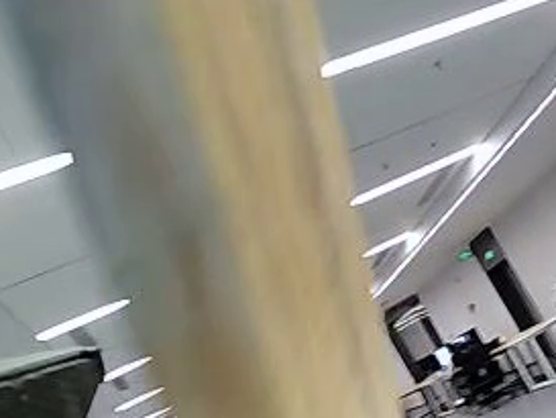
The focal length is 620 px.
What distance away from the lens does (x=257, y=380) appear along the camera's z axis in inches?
3.06

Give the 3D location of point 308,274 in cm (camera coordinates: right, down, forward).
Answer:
(0.4, 0.9, 8.8)

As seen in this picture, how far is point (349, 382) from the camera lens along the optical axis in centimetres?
9.2

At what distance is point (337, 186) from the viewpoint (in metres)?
0.097

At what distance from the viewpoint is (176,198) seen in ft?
0.257

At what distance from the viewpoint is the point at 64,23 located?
0.262ft

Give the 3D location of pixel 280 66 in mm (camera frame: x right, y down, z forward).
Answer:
(1, -19, 90)

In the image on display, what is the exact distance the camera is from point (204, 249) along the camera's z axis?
0.078m

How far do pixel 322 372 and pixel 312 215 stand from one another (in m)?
0.023

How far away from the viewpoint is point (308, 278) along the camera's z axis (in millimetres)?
88

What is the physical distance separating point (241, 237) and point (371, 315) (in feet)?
0.100

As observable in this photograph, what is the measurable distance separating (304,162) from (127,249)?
0.027 meters

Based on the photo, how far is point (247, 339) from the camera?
0.078m

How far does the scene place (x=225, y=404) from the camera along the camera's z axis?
79 mm

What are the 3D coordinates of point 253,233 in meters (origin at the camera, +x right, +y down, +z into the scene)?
(-0.003, 0.003, 0.081)
